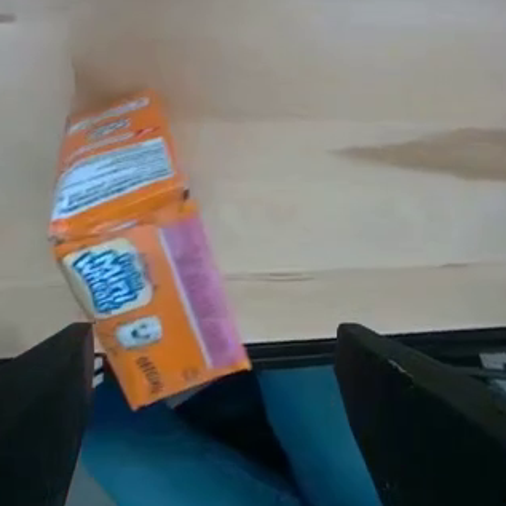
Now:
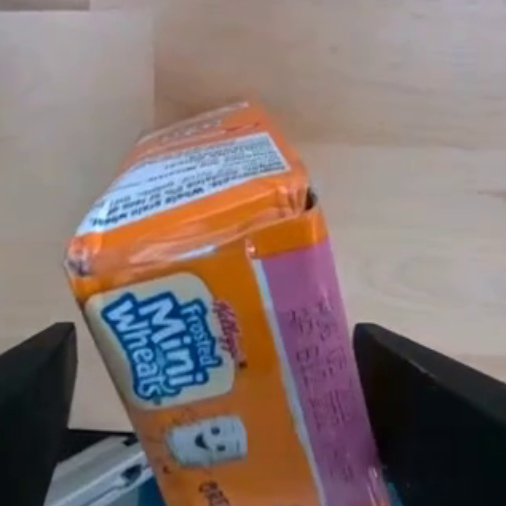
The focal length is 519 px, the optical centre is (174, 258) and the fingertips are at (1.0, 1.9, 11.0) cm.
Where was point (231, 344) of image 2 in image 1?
[149, 276]
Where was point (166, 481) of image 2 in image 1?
[116, 360]
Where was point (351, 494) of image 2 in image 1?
[225, 356]
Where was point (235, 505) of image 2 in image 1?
[158, 369]
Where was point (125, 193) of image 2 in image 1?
[75, 190]
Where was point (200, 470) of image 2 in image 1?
[136, 350]
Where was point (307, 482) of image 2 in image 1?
[198, 352]
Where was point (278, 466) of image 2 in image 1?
[181, 344]
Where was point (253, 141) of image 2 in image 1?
[152, 146]
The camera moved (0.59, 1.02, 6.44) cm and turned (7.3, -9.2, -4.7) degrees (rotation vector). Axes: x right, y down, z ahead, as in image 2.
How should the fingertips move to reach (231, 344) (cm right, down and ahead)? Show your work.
In image 1: (149, 276)
Lens distortion: small
Without the rotation = (149, 276) rotated by (-7.3, 9.2, 4.7) degrees = (229, 344)
Shift in x = 229 − 231 = -2 px, too small to triangulate
Depth by eye ≈ 8.3 cm
Right of the camera = (x − centre x) × depth ÷ focal length = (231 − 174) × 8.3 ÷ 519 = 0.9 cm
Down from the camera = (y − centre y) × depth ÷ focal length = (344 − 258) × 8.3 ÷ 519 = 1.4 cm
Offset = (right, down, depth) − fingertips = (0.9, 1.4, 8.3) − (1.0, 1.9, 11.0) = (-0.1, -0.5, -2.7) cm
Is that point where the fingertips would close? maybe
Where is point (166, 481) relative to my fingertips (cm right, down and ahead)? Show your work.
In image 1: (116, 360)
Lens distortion: small
Without the rotation = (116, 360) rotated by (-7.3, 9.2, 4.7) degrees = (188, 428)
Shift in y = 428 − 481 = -53 px
Pixels from centre = 428 − 258 = 170 px
Depth = (focal length × move down − pixels from centre × move ahead) ÷ shift = (519 × 1.02 − 170 × 6.44) ÷ (-53) = (529.38 − 1094.8) ÷ (-53) = -565.42 ÷ (-53) = 10.7 cm
Right of the camera = (x − centre x) × depth ÷ focal length = (166 − 174) × 10.7 ÷ 519 = -0.2 cm
Down from the camera = (y − centre y) × depth ÷ focal length = (481 − 258) × 10.7 ÷ 519 = 4.6 cm
Offset = (right, down, depth) − fingertips = (-0.2, 4.6, 10.7) − (1.0, 1.9, 11.0) = (-1.2, 2.7, -0.3) cm
Is that point where the fingertips would close? no
